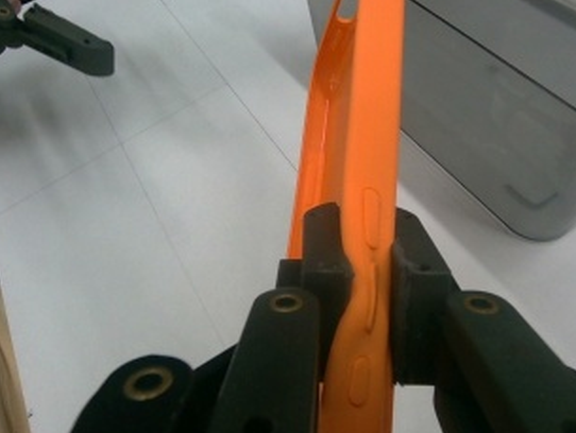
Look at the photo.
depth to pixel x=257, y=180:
274 millimeters
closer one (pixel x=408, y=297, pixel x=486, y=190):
Pixel x=408, y=297
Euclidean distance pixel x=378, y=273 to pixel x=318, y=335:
24 millimeters
